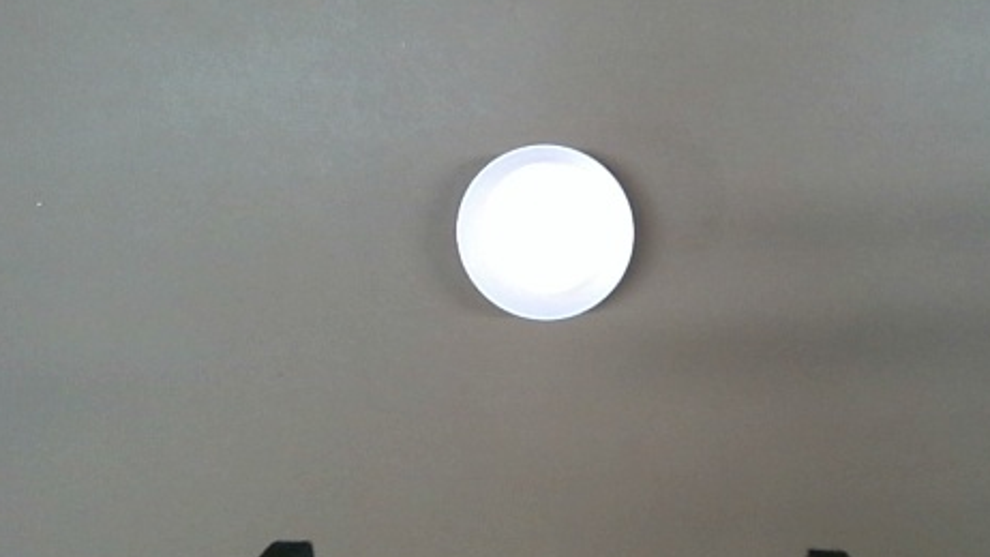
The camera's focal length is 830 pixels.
Q1. Quick one: is the white plastic bowl at (x=547, y=221) under 8 cm wide? Reply YES or NO.
A1. NO.

Q2. How far from the camera would you say the white plastic bowl at (x=547, y=221) is in cm?
A2. 59.7

